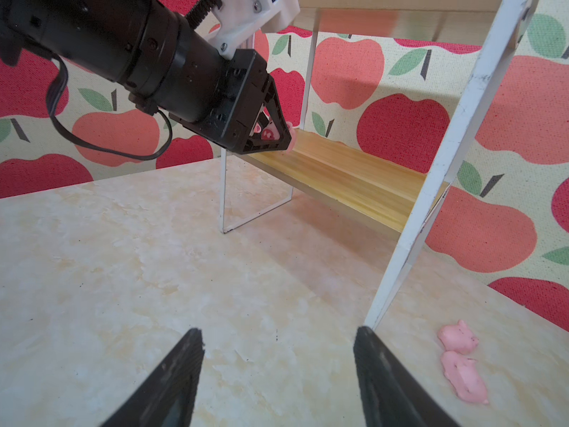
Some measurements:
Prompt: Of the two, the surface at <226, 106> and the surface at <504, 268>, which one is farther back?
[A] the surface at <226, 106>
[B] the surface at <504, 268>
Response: B

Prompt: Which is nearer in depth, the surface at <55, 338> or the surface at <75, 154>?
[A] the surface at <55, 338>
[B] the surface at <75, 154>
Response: A

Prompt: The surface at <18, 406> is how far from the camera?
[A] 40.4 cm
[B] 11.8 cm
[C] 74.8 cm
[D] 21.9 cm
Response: D

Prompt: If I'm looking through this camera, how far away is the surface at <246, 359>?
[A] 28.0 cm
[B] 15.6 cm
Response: A

